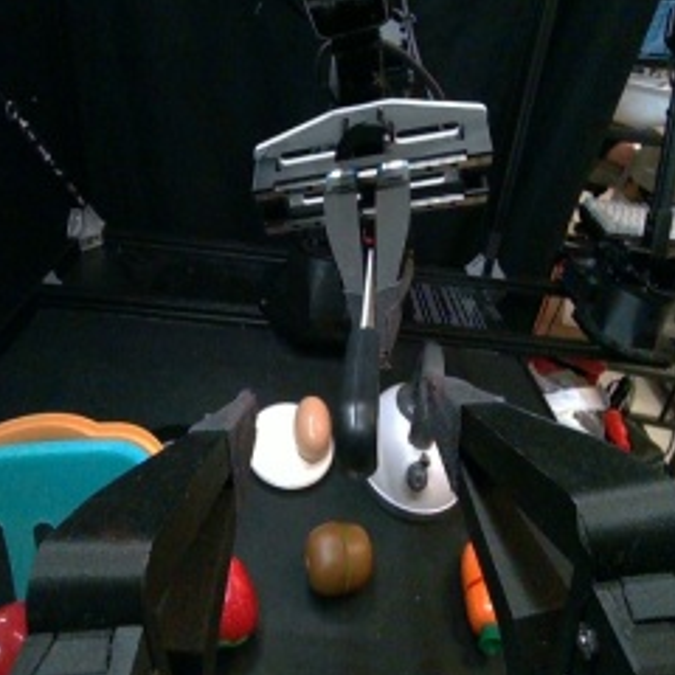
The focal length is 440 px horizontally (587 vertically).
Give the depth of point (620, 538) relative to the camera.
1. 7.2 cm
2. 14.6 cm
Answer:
1.
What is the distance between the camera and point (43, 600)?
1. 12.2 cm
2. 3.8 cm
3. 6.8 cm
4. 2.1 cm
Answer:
3.
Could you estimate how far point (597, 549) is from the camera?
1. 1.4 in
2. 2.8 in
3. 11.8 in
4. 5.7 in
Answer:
2.
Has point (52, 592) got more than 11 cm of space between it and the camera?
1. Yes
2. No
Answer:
2.
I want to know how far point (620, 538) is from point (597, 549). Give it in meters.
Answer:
0.004 m
